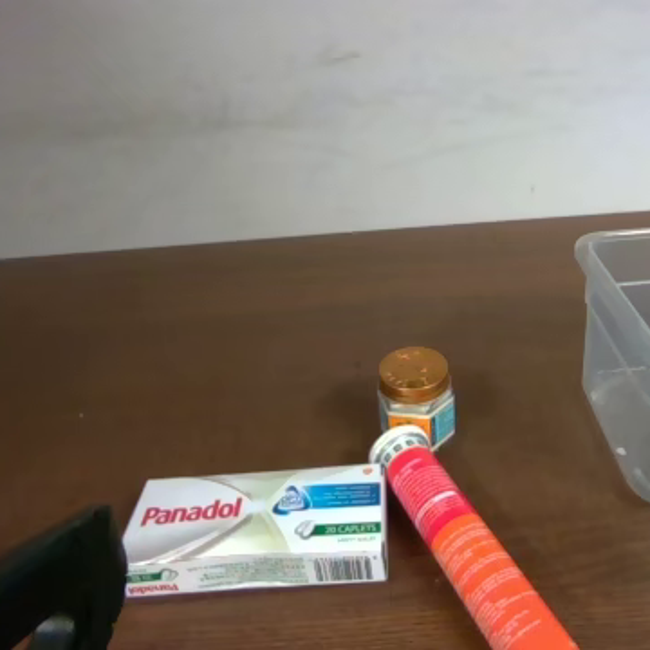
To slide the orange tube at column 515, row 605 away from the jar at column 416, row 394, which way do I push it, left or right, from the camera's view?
right
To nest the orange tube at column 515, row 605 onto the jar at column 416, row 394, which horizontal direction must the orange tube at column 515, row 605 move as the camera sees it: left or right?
left
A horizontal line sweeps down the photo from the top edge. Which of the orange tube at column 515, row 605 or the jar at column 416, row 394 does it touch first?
the jar
